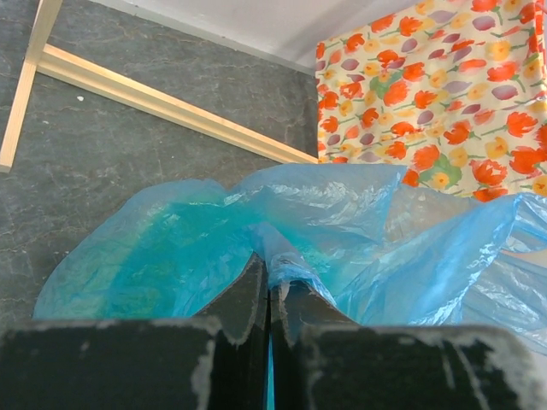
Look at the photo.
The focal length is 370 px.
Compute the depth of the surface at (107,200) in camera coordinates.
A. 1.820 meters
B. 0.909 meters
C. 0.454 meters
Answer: C
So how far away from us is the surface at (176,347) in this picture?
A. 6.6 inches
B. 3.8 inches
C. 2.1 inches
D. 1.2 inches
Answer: D
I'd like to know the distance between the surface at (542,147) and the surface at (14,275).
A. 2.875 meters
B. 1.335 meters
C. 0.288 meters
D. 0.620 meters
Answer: D
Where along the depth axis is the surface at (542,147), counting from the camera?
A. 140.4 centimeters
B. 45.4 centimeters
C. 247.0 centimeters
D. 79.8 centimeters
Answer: B
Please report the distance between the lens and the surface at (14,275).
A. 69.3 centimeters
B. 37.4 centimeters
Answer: B
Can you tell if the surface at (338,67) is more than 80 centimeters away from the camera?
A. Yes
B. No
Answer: B
